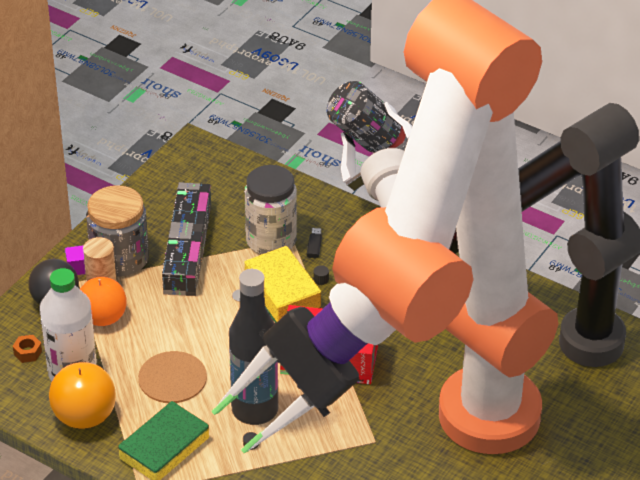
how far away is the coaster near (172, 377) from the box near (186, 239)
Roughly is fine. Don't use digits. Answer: twenty-two centimetres
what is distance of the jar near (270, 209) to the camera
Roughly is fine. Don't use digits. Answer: two hundred seventy-five centimetres
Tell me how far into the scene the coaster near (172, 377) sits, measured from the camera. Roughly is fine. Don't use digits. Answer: two hundred sixty-four centimetres
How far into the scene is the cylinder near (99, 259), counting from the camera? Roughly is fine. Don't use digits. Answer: two hundred seventy centimetres
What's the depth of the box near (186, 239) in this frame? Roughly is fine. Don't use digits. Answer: two hundred seventy-eight centimetres
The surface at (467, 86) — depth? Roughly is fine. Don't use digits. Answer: two hundred nine centimetres
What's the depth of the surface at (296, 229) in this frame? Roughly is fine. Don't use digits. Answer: two hundred eighty-two centimetres
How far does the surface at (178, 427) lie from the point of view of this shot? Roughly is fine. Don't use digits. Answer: two hundred fifty-five centimetres
